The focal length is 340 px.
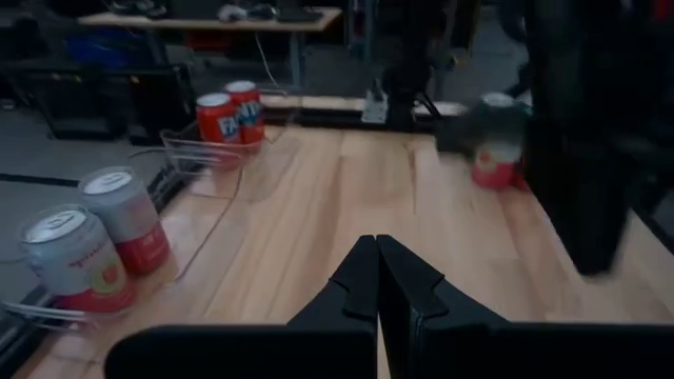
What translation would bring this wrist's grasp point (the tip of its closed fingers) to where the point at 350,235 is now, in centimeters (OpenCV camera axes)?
(0.5, 4.1, 37.3)

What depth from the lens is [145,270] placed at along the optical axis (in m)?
0.417

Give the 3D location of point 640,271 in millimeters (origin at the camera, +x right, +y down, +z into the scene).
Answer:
(380, 99, 425)

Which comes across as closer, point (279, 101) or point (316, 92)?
point (279, 101)

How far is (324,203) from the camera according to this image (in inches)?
21.39

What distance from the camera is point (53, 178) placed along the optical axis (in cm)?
210.5

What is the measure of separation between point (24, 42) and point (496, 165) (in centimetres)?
404.0

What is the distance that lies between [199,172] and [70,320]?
310 mm

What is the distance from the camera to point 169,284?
411 mm

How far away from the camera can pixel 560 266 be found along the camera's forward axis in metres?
0.431

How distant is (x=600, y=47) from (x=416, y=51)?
452 millimetres

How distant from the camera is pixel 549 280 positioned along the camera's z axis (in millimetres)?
414

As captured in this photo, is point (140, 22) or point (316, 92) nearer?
point (140, 22)

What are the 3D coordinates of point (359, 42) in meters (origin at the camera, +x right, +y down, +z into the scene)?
(0.224, -1.652, 3.742)

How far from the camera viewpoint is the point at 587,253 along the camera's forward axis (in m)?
0.203

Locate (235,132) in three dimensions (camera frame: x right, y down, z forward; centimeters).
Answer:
(-18.0, -10.5, 59.2)

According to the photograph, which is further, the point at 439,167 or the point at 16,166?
the point at 16,166

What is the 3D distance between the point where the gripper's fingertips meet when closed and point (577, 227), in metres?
0.163

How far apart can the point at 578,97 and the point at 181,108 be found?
2.537m

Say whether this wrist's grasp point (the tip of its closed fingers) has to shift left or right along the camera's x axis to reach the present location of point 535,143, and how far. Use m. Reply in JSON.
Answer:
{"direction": "right", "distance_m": 0.114}

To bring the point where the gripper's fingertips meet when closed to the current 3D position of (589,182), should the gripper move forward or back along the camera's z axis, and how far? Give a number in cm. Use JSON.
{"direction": "forward", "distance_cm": 8.4}

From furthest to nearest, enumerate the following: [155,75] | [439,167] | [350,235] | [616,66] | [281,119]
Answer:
[155,75]
[281,119]
[439,167]
[350,235]
[616,66]

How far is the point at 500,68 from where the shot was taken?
3871 mm

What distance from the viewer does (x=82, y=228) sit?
31.6 centimetres

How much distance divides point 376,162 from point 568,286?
1.171 feet

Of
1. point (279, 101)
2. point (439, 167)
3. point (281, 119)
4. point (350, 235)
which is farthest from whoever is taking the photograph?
point (279, 101)

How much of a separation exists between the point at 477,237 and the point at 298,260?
25.1 centimetres
